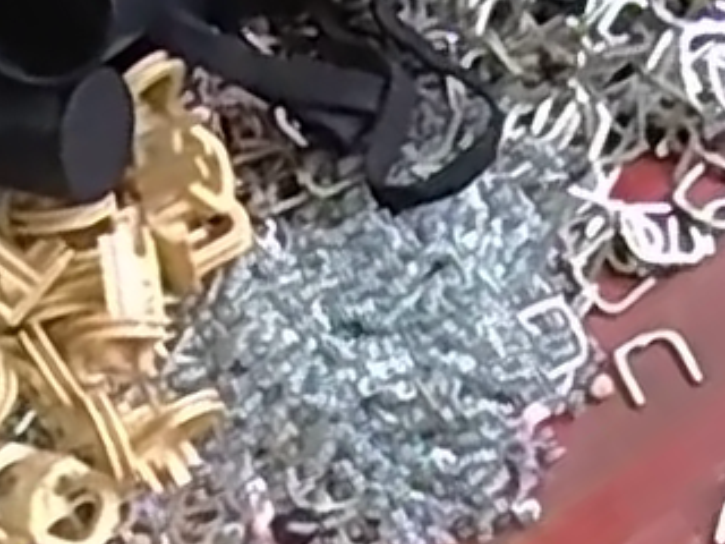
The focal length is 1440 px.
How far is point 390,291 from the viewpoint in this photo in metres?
0.352

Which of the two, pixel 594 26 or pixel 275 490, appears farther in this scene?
pixel 594 26

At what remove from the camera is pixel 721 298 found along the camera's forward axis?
37.0 centimetres

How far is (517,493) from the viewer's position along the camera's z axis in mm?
344

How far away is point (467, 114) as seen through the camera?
1.218 ft

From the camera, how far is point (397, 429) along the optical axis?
340mm

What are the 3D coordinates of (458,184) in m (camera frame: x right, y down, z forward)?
(0.024, -0.022, 0.361)

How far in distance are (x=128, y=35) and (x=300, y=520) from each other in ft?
0.391

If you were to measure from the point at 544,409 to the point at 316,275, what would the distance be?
6.5 cm

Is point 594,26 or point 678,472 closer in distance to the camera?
point 678,472

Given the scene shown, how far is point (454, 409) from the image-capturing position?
0.341 metres

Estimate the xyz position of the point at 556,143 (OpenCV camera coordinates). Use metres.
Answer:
(0.050, -0.033, 0.374)

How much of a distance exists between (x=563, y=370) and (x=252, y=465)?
81 mm

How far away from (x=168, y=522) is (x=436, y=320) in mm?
81

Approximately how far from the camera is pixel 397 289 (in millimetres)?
352

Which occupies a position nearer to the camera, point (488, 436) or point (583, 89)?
point (488, 436)

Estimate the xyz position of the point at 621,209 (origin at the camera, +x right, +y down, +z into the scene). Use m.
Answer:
(0.067, -0.016, 0.374)

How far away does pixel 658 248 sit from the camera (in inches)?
14.61

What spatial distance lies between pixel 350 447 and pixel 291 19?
117 millimetres

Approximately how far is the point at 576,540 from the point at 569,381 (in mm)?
39

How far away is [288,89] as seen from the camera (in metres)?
0.357
